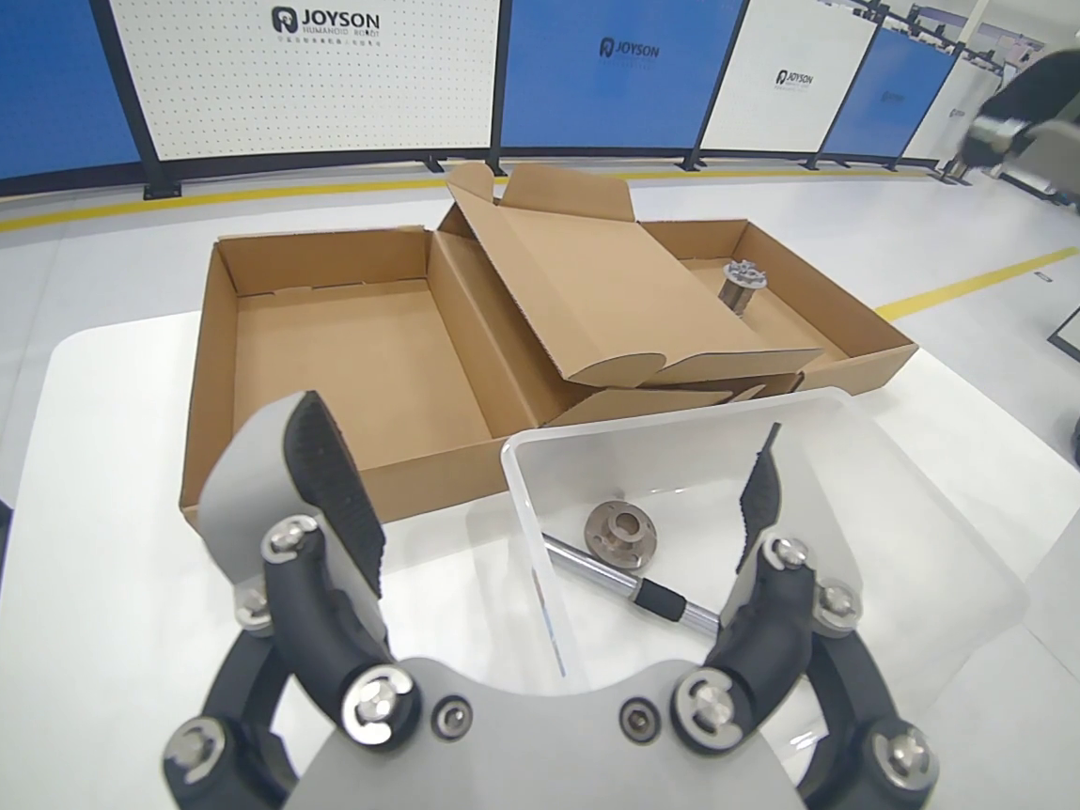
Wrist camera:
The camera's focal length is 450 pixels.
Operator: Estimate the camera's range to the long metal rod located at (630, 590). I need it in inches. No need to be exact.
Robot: The range from the camera to the long metal rod located at (630, 590) is 13 in.
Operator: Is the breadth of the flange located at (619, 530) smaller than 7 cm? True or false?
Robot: true
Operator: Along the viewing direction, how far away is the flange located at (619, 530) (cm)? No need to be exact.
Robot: In camera coordinates, the flange located at (619, 530) has a depth of 34 cm.
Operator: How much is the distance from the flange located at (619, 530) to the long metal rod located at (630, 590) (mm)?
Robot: The flange located at (619, 530) and the long metal rod located at (630, 590) are 44 mm apart.
